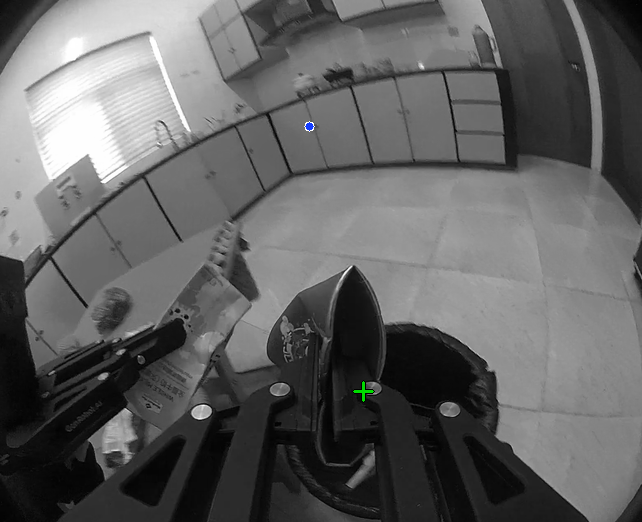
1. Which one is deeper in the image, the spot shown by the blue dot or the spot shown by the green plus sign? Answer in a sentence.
As for the spot shown by the green plus sign and the spot shown by the blue dot, the farther away is the spot shown by the blue dot.
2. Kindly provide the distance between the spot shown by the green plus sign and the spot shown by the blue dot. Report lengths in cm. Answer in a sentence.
Going straight from the spot shown by the green plus sign to the spot shown by the blue dot covers 233 centimetres.
